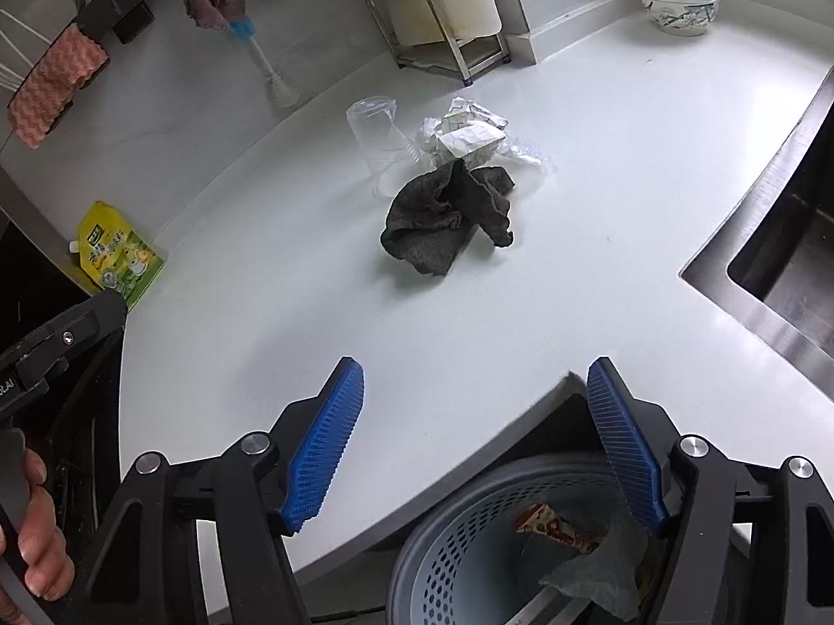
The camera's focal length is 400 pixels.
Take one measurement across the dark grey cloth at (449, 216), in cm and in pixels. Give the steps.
Real size ≈ 12.1 cm
Opposite edges: (383, 248), (513, 187)
Apparent size = √((513 − 383)² + (248 − 187)²) = 144 px
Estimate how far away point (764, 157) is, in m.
0.266
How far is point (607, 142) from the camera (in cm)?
33.7
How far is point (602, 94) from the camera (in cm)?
38.6
